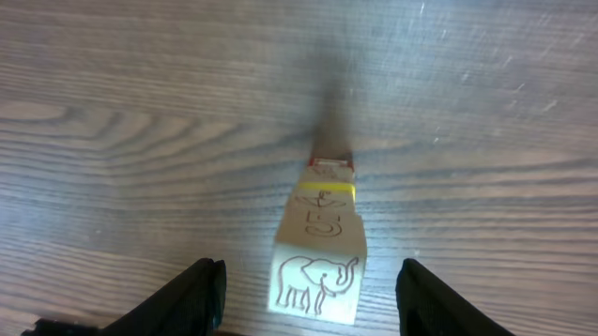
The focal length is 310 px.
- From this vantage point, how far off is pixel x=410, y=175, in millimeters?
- Approximately 206mm
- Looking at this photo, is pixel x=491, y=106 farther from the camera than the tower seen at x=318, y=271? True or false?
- True
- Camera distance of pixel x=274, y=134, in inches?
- Approximately 8.3in
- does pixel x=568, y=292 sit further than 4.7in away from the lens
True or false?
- True
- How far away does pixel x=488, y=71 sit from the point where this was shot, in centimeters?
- Approximately 18.3cm
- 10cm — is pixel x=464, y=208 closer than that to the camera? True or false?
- False
